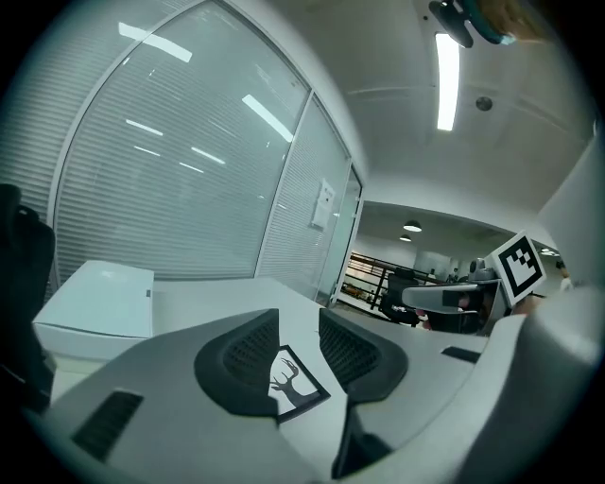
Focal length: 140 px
camera to point 307,270 distance pls
(A) 10.29 m
(B) 5.55 m
(C) 2.99 m
(D) 1.61 m
=> (D) 1.61 m
checking depth order, point 203,319 or point 263,302 nearer the camera?
(A) point 263,302
(B) point 203,319
=> (B) point 203,319
Checking: how far is point 402,255 from point 203,319?
(A) 14.26 m
(B) 7.40 m
=> (B) 7.40 m
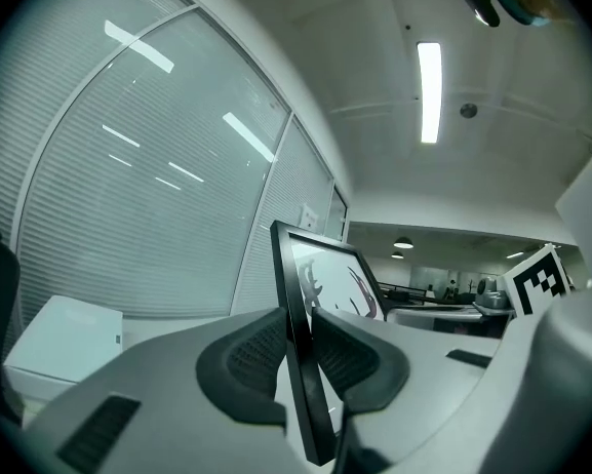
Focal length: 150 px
camera to point 283,108 distance pls
(A) 5.30 m
(B) 0.50 m
(C) 1.09 m
(D) 2.41 m
=> (C) 1.09 m
checking depth order, point 429,126 or point 259,137 nearer the camera?
(A) point 429,126
(B) point 259,137
=> (B) point 259,137
Checking: how far is point 429,126 from point 259,137?
(A) 2.72 m
(B) 1.92 m
(C) 3.87 m
=> (B) 1.92 m
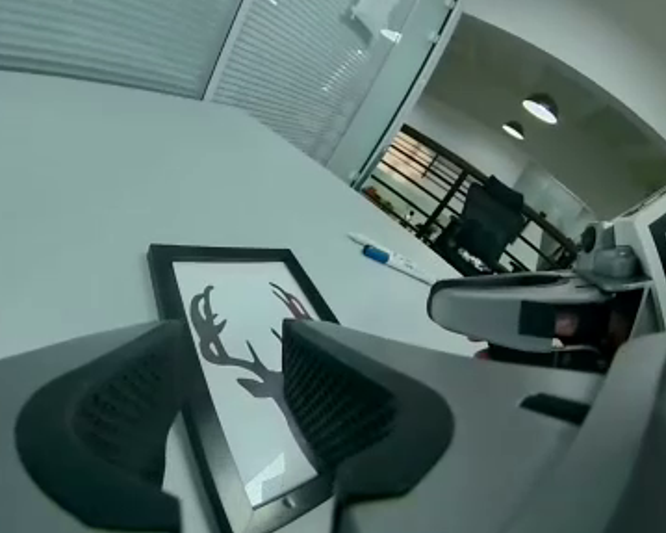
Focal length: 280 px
camera to point 394,325 distance pls
(A) 0.34 m
(B) 0.68 m
=> (A) 0.34 m
checking depth order, point 277,359 or point 321,60 nearer the camera?
(A) point 277,359
(B) point 321,60
=> (A) point 277,359
Checking: how far is point 277,359 from point 401,84?
(A) 4.07 m
(B) 2.38 m
(C) 1.39 m
(D) 6.96 m
=> (B) 2.38 m
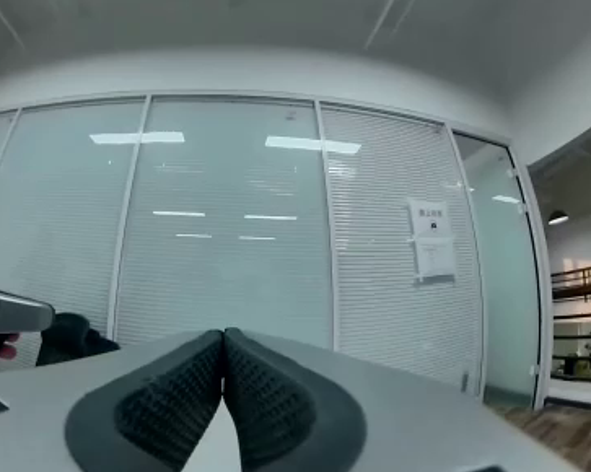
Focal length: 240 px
camera to point 443,127 distance pls
(A) 1.30 m
(B) 0.90 m
(C) 2.72 m
(D) 1.88 m
=> (D) 1.88 m
checking depth order, point 302,38 or point 233,103 nearer the camera?
(A) point 302,38
(B) point 233,103
=> (B) point 233,103
Checking: how far is point 57,327 from point 233,103?
(A) 1.08 m
(B) 2.41 m
(C) 1.61 m
(D) 0.72 m
=> (C) 1.61 m
